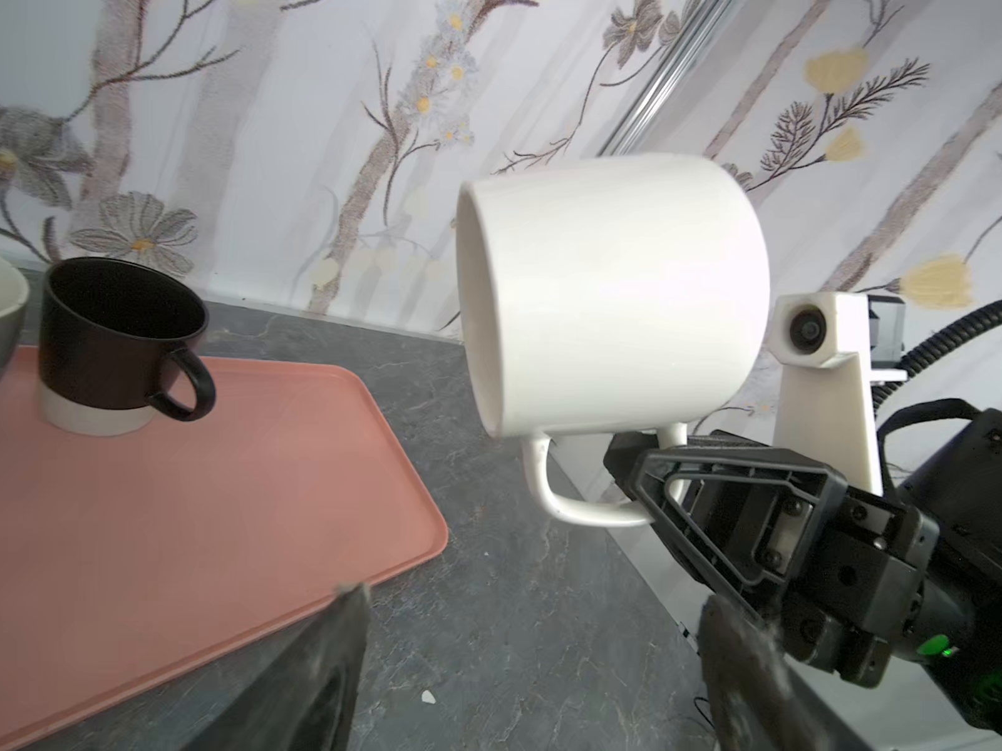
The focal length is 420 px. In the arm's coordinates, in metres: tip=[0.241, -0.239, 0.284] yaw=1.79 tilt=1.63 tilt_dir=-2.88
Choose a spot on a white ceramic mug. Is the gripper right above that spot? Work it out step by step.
White ceramic mug: at (613, 267)
Spot straight below the gripper: below the image
Error right in the image: about -0.019 m
Error up in the image: about 0.051 m
Image right, in the arm's axes = (cos(yaw), sin(yaw)) = (cos(1.79), sin(1.79)) = (-0.217, 0.976)
Image up, in the arm's axes = (-sin(yaw), cos(yaw)) = (-0.976, -0.217)
Move = error right * image right + error up * image up = -0.019 * (-0.217, 0.976) + 0.051 * (-0.976, -0.217) = (-0.046, -0.030) m
Goal = tip + move = (0.241, -0.239) + (-0.046, -0.030) = (0.195, -0.269) m
Distance to move = sqrt((-0.046)^2 + (-0.030)^2) = 0.055 m
Lined up (within 0.02 m)? 0.055 >= 0.02, so no
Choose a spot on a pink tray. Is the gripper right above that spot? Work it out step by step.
Pink tray: at (112, 559)
Spot straight below the gripper: below the image
Error right in the image: about -0.140 m
Error up in the image: about 0.144 m
Image right, in the arm's axes = (cos(yaw), sin(yaw)) = (cos(1.79), sin(1.79)) = (-0.217, 0.976)
Image up, in the arm's axes = (-sin(yaw), cos(yaw)) = (-0.976, -0.217)
Move = error right * image right + error up * image up = -0.140 * (-0.217, 0.976) + 0.144 * (-0.976, -0.217) = (-0.110, -0.168) m
Goal = tip + move = (0.241, -0.239) + (-0.110, -0.168) = (0.131, -0.407) m
Distance to move = sqrt((-0.110)^2 + (-0.168)^2) = 0.201 m
Lined up (within 0.02 m)? 0.201 >= 0.02, so no
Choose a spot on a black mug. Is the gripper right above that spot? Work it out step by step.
Black mug: at (124, 319)
Spot straight below the gripper: below the image
Error right in the image: about -0.252 m
Error up in the image: about 0.260 m
Image right, in the arm's axes = (cos(yaw), sin(yaw)) = (cos(1.79), sin(1.79)) = (-0.217, 0.976)
Image up, in the arm's axes = (-sin(yaw), cos(yaw)) = (-0.976, -0.217)
Move = error right * image right + error up * image up = -0.252 * (-0.217, 0.976) + 0.260 * (-0.976, -0.217) = (-0.199, -0.302) m
Goal = tip + move = (0.241, -0.239) + (-0.199, -0.302) = (0.042, -0.541) m
Distance to move = sqrt((-0.199)^2 + (-0.302)^2) = 0.362 m
Lined up (within 0.02 m)? 0.362 >= 0.02, so no
